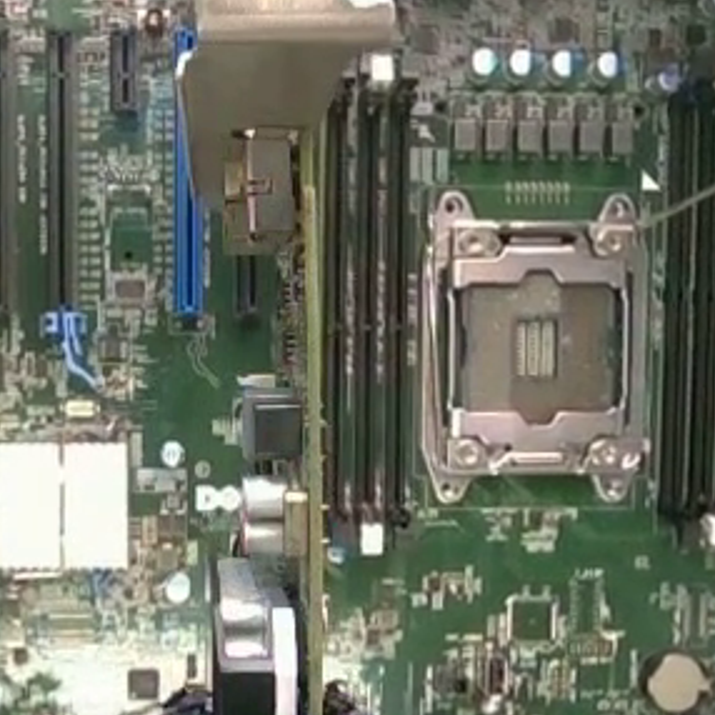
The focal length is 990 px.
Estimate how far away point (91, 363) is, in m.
0.326
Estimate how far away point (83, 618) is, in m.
0.332
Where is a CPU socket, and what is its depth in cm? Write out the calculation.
Position in the image: (531, 301)
Endpoints: (535, 221), (535, 473)
Size in pixels = 473 - 221 = 252 px
Real size ~ 8.4 cm
Distance from the camera = focal length * real size / size in pixels = 990 * 8.4 / 252 = 33.0 cm
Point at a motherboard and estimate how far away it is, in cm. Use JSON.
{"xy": [558, 528], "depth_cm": 33.5}
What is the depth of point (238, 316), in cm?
32.5
